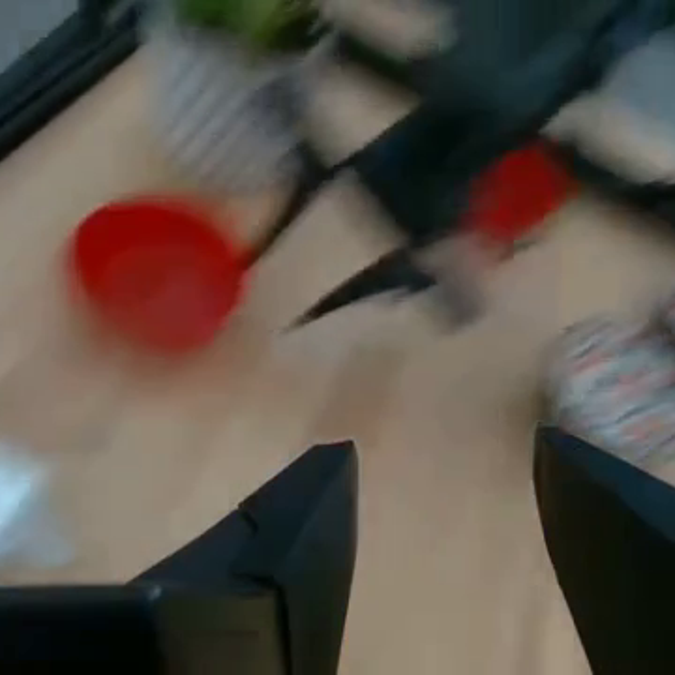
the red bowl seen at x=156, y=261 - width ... 10.5cm.
